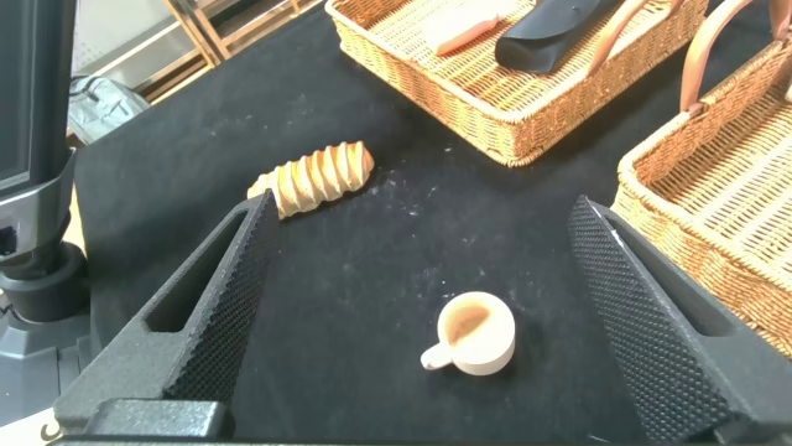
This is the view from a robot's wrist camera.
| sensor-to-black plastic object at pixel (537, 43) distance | 459 millimetres |
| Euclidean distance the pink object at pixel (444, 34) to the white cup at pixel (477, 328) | 391 millimetres |
